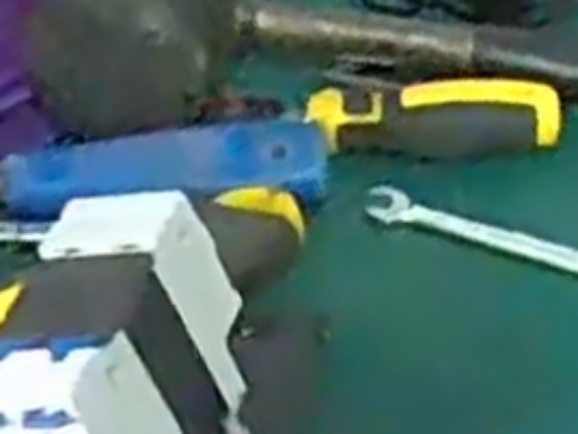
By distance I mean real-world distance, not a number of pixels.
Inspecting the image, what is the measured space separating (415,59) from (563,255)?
9.3 cm

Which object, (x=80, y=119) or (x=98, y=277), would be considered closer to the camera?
(x=98, y=277)

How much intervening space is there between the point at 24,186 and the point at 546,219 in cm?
17.3

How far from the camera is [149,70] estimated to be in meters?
0.488

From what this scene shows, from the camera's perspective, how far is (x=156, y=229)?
38.3 centimetres

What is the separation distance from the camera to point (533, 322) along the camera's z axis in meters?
0.471

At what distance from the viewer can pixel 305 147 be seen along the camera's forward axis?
497 mm

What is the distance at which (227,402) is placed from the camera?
401 millimetres

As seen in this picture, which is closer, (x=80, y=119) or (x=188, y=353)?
(x=188, y=353)

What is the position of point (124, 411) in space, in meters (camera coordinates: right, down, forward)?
(-0.039, 0.047, 0.359)

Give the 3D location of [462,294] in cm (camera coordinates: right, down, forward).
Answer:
(5.6, 2.5, 47.6)

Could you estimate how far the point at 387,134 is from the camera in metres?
0.509

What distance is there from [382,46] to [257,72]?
0.045 m

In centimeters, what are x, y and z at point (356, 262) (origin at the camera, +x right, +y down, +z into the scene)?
(2.2, 1.5, 48.1)

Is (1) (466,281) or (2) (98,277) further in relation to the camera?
(1) (466,281)

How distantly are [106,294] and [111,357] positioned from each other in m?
0.017

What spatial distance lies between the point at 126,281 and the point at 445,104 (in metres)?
0.179

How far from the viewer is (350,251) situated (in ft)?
1.583

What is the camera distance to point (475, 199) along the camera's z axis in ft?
1.641

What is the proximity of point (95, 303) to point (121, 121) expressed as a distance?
5.51 inches

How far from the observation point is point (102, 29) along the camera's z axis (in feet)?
1.597
